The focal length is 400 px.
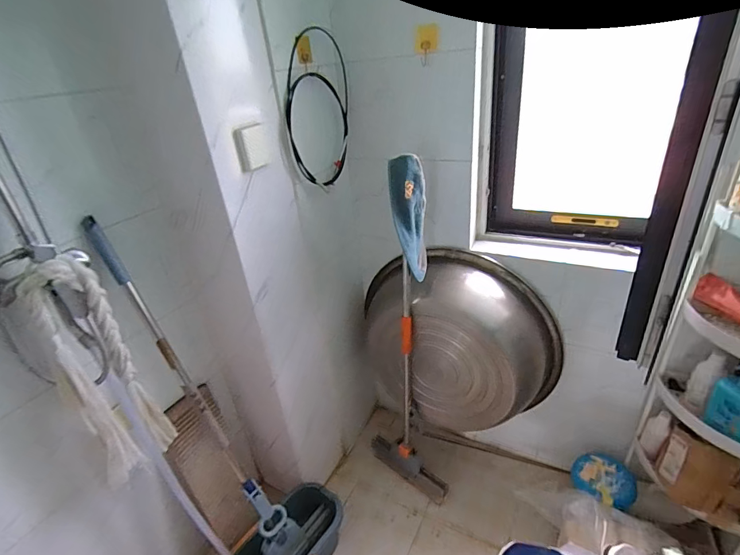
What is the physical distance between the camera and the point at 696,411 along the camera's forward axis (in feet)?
3.649

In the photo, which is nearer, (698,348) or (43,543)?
(43,543)

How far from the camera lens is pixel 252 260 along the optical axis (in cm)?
113.7

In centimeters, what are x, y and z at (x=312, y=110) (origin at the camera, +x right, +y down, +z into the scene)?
(-17.2, -50.2, 119.9)

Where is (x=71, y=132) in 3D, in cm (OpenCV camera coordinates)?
(-73.3, -35.8, 98.0)

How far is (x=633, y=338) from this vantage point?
0.770 m

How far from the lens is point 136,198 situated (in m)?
1.129

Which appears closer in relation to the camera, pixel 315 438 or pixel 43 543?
pixel 43 543

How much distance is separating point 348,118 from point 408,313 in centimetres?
70.9

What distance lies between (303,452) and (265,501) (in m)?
0.240

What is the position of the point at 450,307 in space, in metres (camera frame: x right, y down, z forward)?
(0.279, 0.102, 1.377)

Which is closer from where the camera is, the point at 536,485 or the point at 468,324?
the point at 468,324

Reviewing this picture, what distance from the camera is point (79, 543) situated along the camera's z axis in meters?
1.107

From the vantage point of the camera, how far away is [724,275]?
3.485 feet

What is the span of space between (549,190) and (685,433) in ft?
2.766

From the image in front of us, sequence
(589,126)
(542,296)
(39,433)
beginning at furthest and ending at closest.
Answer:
(542,296) > (589,126) > (39,433)

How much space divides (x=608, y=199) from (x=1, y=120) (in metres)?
1.581

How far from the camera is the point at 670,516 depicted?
1.396 m

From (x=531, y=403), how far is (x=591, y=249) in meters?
0.590

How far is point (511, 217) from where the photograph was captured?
4.720 ft

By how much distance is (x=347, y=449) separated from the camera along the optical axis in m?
1.826

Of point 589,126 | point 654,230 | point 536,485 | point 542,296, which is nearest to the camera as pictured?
point 654,230

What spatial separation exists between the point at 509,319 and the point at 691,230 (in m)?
0.749
